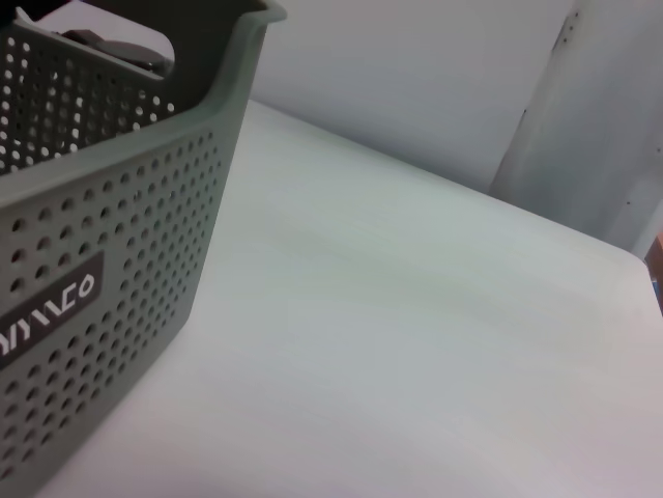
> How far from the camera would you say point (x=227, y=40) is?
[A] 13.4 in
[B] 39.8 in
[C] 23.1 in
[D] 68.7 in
A
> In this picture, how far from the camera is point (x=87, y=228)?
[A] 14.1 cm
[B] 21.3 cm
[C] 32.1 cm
B
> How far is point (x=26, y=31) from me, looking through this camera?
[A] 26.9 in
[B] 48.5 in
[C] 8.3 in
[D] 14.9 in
D
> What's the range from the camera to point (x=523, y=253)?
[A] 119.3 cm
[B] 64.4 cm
B
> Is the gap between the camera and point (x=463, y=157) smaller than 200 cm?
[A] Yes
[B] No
A
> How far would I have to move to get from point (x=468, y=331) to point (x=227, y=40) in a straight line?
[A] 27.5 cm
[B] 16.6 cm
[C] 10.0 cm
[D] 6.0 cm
A
